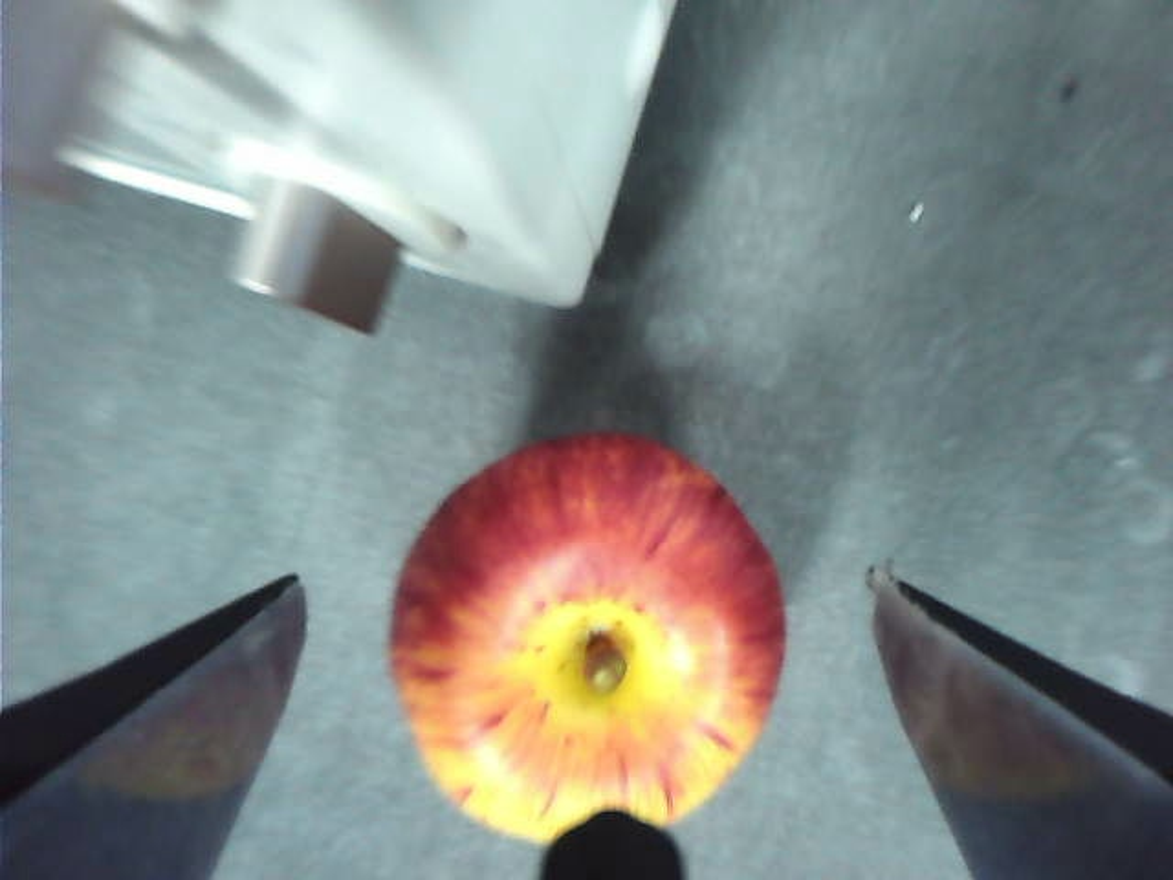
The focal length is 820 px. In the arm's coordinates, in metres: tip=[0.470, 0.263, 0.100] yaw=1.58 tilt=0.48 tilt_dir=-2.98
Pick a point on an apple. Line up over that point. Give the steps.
Apple: pixel (589, 622)
Going straight down, the gripper lands at: (612, 624)
Gap right in the image ≈ -0.004 m
Gap up in the image ≈ 0.000 m
Image right, in the arm's axes = (cos(yaw), sin(yaw)) = (cos(1.58), sin(1.58)) = (-0.009, 1.000)
Image up, in the arm's axes = (-sin(yaw), cos(yaw)) = (-1.000, -0.009)
Move = gap right × image right + gap up × image up = -0.004 × (-0.009, 1.000) + 0.000 × (-1.000, -0.009) = (0.000, -0.004) m
Target = tip + move = (0.470, 0.263) + (0.000, -0.004) = (0.470, 0.259) m
Distance to move = √(0.000² + (-0.004)²) = 0.004 m
Lined up to begin with (within 0.02 m)? 0.004 < 0.02, so yes
